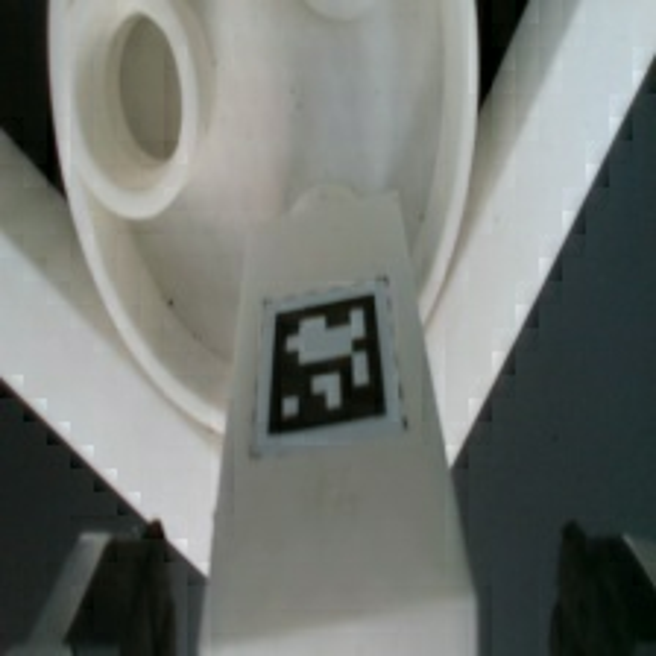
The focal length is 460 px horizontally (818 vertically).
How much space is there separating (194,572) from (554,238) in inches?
5.24

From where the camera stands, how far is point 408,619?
60 millimetres

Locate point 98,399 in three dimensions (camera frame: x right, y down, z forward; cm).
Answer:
(-6.2, 1.2, 12.4)

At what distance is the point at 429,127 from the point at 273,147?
4.7cm

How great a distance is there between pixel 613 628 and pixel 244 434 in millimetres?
61

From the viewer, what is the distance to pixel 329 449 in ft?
0.249

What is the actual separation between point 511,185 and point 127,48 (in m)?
0.109

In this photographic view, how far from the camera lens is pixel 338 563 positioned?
65 millimetres

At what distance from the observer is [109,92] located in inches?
5.13

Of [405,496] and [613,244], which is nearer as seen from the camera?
[405,496]

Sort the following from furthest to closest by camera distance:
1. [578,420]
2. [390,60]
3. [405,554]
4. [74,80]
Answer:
[578,420], [390,60], [74,80], [405,554]

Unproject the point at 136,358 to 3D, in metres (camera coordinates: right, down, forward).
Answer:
(-0.053, 0.005, 0.126)

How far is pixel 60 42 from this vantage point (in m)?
0.113

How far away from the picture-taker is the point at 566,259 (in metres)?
0.155

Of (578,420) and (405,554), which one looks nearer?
(405,554)

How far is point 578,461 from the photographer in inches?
6.64

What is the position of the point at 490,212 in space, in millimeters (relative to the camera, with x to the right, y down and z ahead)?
(41, -16, 121)

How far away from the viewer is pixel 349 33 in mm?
136

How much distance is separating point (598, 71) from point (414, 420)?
0.255 ft

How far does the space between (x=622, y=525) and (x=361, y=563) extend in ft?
0.506

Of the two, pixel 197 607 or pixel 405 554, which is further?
pixel 197 607

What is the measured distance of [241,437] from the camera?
8.0 centimetres

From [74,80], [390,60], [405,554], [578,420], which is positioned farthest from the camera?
[578,420]
